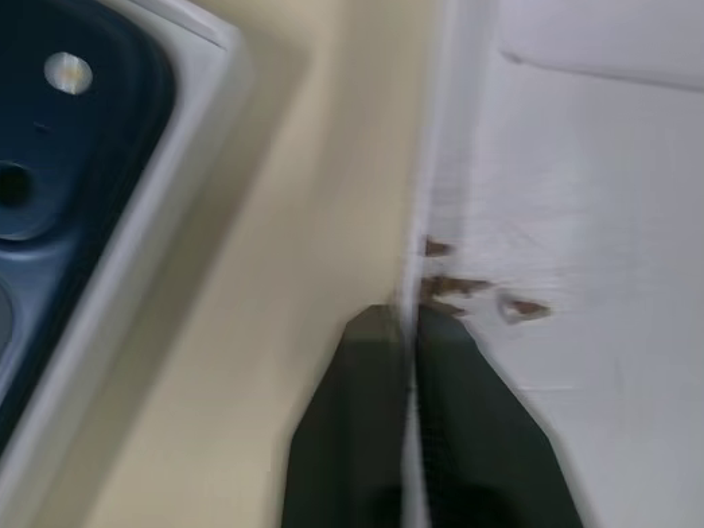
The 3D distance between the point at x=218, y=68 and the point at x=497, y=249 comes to seven centimetres.
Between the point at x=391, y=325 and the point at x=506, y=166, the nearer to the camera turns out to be the point at x=391, y=325.
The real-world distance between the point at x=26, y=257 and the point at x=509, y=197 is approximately nine centimetres.
